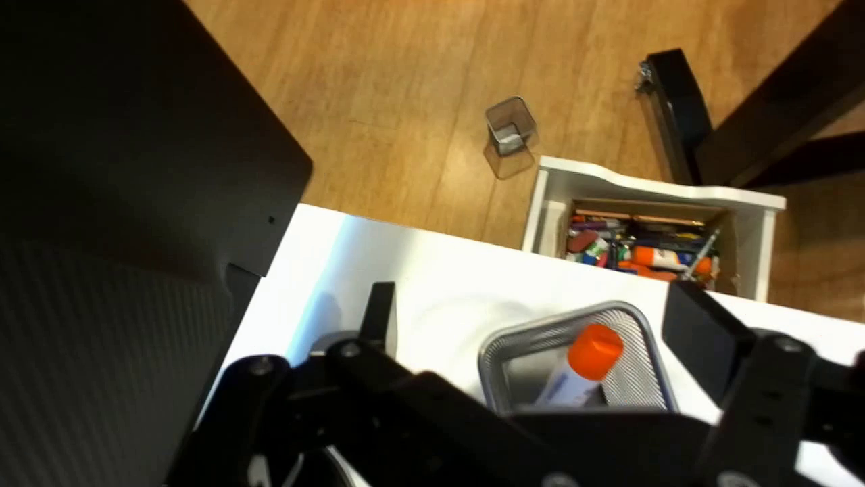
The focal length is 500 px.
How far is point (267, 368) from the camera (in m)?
0.11
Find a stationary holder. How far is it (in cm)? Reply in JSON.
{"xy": [511, 126], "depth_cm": 118.0}
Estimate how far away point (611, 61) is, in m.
1.25
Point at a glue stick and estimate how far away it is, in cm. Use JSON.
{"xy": [575, 379], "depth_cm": 30.5}
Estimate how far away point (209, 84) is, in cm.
19.5
